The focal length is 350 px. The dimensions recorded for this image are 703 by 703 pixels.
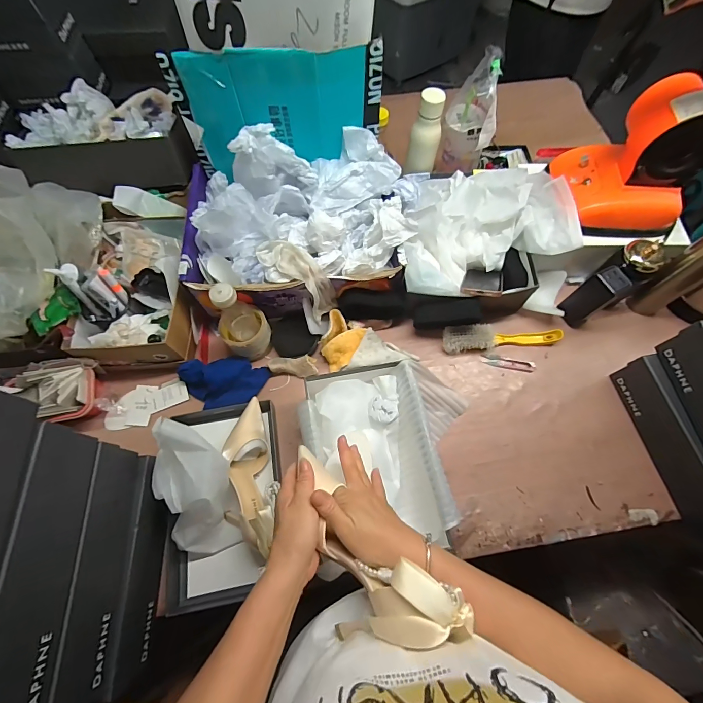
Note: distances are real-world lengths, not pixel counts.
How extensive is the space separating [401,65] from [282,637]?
8.025ft

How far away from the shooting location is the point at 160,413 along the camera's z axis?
2.224 ft

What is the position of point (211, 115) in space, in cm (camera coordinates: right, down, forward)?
(-25.3, -42.6, 63.5)

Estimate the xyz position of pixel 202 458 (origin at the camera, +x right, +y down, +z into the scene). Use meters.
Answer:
(-0.209, 0.151, 0.494)

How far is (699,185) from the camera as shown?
71.6 cm

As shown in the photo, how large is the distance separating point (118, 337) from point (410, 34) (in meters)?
2.099

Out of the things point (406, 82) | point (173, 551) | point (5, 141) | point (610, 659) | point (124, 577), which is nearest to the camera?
point (610, 659)

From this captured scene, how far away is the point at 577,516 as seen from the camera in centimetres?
59.6

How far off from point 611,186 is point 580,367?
339 mm

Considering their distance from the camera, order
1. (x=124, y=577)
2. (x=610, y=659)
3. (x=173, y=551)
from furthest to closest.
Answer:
(x=173, y=551), (x=124, y=577), (x=610, y=659)

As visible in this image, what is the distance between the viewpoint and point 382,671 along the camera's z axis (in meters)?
0.281

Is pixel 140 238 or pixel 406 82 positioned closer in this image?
pixel 140 238

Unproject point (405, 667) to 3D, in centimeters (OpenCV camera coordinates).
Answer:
(4.3, 25.4, 28.2)

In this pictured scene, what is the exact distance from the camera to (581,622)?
759 mm

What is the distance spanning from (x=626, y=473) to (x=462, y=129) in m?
0.720

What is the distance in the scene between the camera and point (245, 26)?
52.3cm

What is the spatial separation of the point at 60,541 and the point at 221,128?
0.686 metres

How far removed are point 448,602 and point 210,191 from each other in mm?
804

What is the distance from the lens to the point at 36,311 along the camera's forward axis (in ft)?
2.044

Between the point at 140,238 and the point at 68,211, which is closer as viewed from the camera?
the point at 68,211

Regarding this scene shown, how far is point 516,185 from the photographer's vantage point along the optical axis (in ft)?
2.177

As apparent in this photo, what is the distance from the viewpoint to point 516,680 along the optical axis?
239 mm
